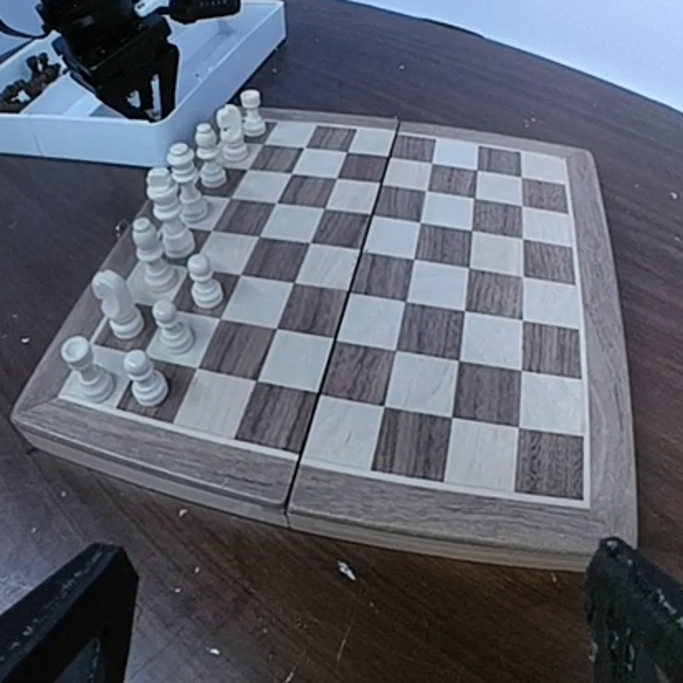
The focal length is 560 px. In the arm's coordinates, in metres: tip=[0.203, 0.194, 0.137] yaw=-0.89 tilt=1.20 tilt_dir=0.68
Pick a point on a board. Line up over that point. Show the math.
Board: pixel (402, 377)
Going straight down, the gripper lands at: (360, 659)
Error right in the picture: about 0.020 m
Error up in the picture: about 0.119 m
Picture right, in the arm's axes = (cos(yaw), sin(yaw)) = (cos(-0.89), sin(-0.89)) = (0.629, -0.777)
Picture up, in the arm's axes = (-sin(yaw), cos(yaw)) = (0.777, 0.629)
Move = error right * picture right + error up * picture up = 0.020 * (0.629, -0.777) + 0.119 * (0.777, 0.629) = (0.105, 0.059) m
New position = tip + move = (0.203, 0.194) + (0.105, 0.059) = (0.308, 0.253) m
Length of the move = sqrt(0.105^2 + 0.059^2) = 0.120 m
Lined up to begin with (within 0.02 m)? 0.120 >= 0.02, so no
